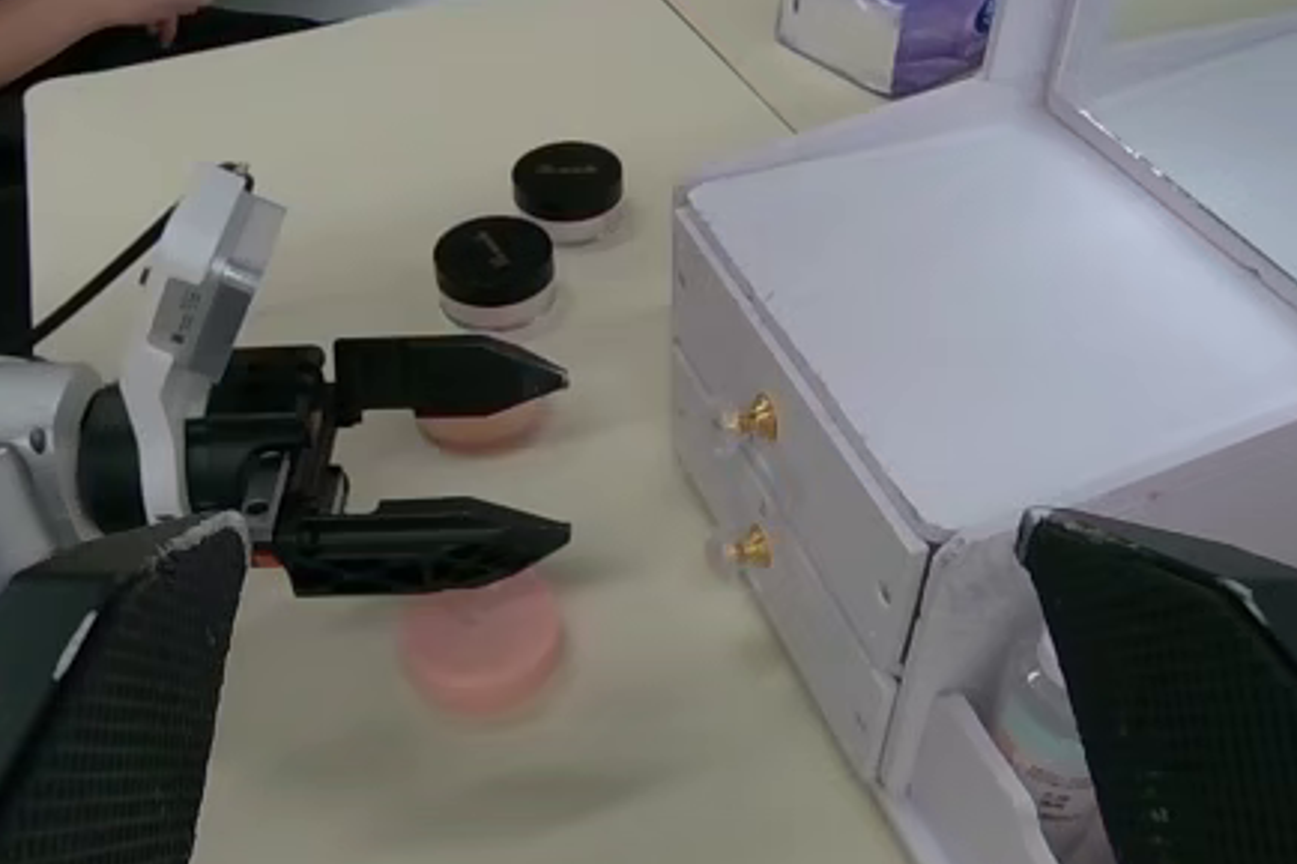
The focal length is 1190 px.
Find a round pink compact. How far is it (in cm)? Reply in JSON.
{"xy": [479, 650], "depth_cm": 37.4}
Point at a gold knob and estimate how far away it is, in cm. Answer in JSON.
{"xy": [757, 420], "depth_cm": 33.5}
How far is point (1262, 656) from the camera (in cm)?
7.2
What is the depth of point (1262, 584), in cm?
7.6
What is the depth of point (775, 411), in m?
0.327
